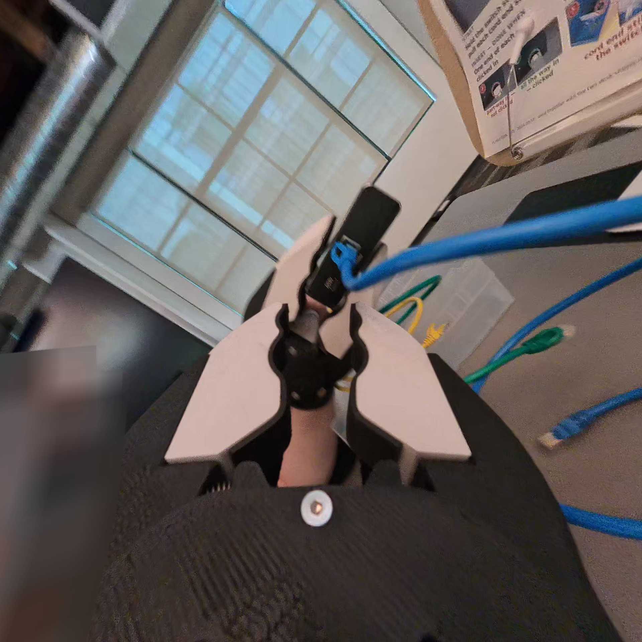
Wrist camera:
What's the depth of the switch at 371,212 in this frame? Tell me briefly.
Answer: The depth is 0.17 metres.
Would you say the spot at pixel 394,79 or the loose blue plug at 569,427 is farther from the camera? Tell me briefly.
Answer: The spot at pixel 394,79 is the more distant one.
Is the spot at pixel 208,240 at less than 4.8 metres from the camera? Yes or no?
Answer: Yes
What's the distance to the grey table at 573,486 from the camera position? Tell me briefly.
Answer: About 0.20 metres.
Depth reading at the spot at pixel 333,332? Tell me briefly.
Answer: Roughly 0.21 metres.
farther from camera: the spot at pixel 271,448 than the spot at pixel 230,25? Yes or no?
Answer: No
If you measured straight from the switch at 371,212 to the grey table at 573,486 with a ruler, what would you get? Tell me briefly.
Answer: About 0.25 metres, straight-line.
